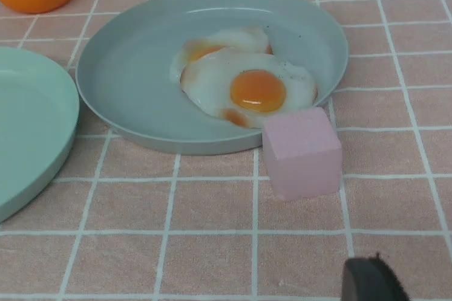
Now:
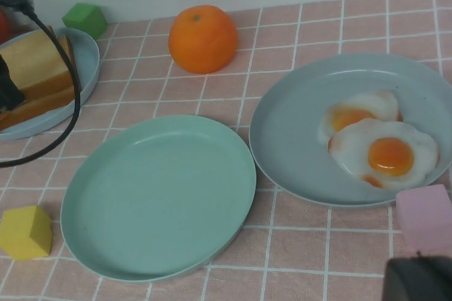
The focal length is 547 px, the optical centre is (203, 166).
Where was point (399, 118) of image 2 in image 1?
[270, 52]
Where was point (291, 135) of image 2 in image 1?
[135, 73]
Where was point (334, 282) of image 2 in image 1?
[176, 243]
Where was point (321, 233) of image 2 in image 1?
[164, 184]
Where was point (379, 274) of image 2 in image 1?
[238, 230]
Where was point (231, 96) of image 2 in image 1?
[64, 36]
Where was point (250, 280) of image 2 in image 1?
[55, 248]
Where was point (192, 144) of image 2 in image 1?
[1, 85]
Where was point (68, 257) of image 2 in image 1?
out of view
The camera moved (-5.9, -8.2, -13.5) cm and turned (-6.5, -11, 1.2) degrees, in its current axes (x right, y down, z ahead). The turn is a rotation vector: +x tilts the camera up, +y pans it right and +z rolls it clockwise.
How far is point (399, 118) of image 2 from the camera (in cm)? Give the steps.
Same point in image 1: (270, 52)
Lens distortion: small
With the camera's turn undone = (270, 52) rotated by (6.5, 11, -1.2) degrees = (381, -24)
Disparity in y = -24 - 118 = -142 px
Pixels from centre = -24 - 166 = -190 px
Depth = (focal length × move down - pixels from centre × move ahead) / disparity = (547 × (-8.2) - (-190) × (-13.5)) / (-142) = (-4485.4 - 2565) / (-142) = -7050.4 / (-142) = 49.7 cm
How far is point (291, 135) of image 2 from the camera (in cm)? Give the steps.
Same point in image 1: (135, 73)
Lens distortion: small
With the camera's turn undone = (135, 73) rotated by (6.5, 11, -1.2) degrees = (237, 9)
Disparity in y = 9 - 135 = -126 px
Pixels from centre = 9 - 166 = -157 px
Depth = (focal length × move down - pixels from centre × move ahead) / disparity = (547 × (-8.2) - (-157) × (-13.5)) / (-126) = (-4485.4 - 2119.5) / (-126) = -6604.9 / (-126) = 52.4 cm
